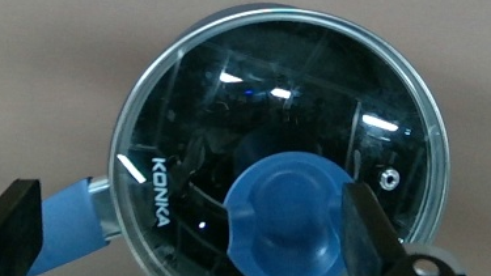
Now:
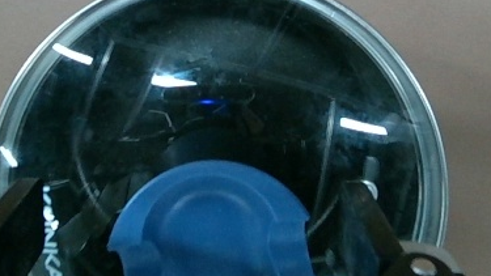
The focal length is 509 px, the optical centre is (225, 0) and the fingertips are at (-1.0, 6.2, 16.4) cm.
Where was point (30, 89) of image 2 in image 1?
[147, 88]
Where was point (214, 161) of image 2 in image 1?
[296, 152]
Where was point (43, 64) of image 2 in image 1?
[157, 72]
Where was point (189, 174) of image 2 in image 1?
[279, 160]
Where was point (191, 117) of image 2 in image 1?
[257, 108]
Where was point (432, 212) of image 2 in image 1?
[435, 195]
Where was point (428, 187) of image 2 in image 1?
[434, 176]
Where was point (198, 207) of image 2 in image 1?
[282, 181]
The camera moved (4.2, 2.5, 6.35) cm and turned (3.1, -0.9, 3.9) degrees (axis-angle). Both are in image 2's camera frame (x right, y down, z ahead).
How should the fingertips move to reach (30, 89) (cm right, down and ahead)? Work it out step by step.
In image 1: (147, 88)
Lens distortion: small
With the camera's turn undone = (147, 88) rotated by (-3.1, 0.9, -3.9) degrees = (161, 121)
Parallax in x = 161 - 30 = 131 px
Pixels from centre = 161 - 225 = -64 px
Depth = (focal length * move right - pixels from centre * move ahead) / parallax = (509 * 4.2 - (-64) * 6.35) / 131 = (2137.8 - (-406.4)) / 131 = 2544.2 / 131 = 19.4 cm
Right of the camera = (x - centre x) * depth / focal length = (30 - 225) * 19.4 / 509 = -7.4 cm
Down from the camera = (y - centre y) * depth / focal length = (89 - 0) * 19.4 / 509 = 3.4 cm
Offset = (right, down, depth) - fingertips = (-7.4, 3.4, 19.4) - (-1.0, 6.2, 16.4) = (-6.4, -2.8, 3.0) cm
If I closed now, would that point be between the fingertips? no
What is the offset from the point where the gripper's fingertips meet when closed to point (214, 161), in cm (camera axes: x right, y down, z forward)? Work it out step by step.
In image 1: (296, 152)
Lens distortion: small
With the camera's turn undone = (296, 152) rotated by (-3.1, 0.9, -3.9) degrees = (317, 177)
Parallax in x = 317 - 214 = 103 px
Pixels from centre = 317 - 225 = 92 px
Depth = (focal length * move right - pixels from centre * move ahead) / parallax = (509 * 4.2 - 92 * 6.35) / 103 = (2137.8 - 584.2) / 103 = 1553.6 / 103 = 15.1 cm
Right of the camera = (x - centre x) * depth / focal length = (214 - 225) * 15.1 / 509 = -0.3 cm
Down from the camera = (y - centre y) * depth / focal length = (161 - 0) * 15.1 / 509 = 4.8 cm
Offset = (right, down, depth) - fingertips = (-0.3, 4.8, 15.1) - (-1.0, 6.2, 16.4) = (0.7, -1.4, -1.3) cm
If I closed now, would that point be between the fingertips? maybe
